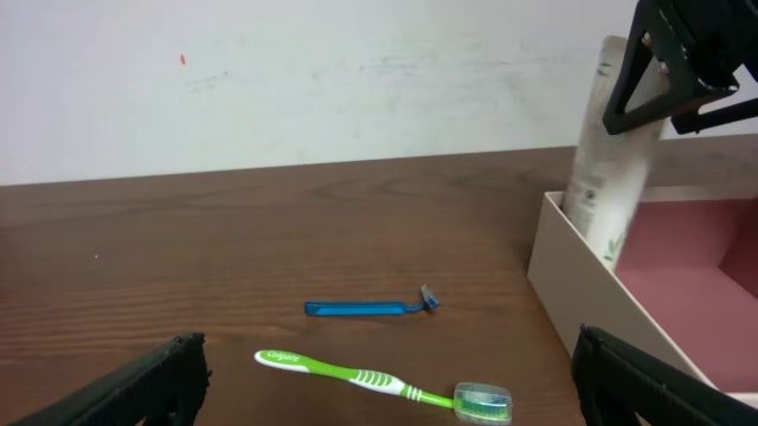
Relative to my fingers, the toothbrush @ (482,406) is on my right.
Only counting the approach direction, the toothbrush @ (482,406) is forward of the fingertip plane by 95 mm.
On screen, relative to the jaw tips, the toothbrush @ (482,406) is lower.
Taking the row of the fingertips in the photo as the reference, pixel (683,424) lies below it.
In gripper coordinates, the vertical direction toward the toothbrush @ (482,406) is down.
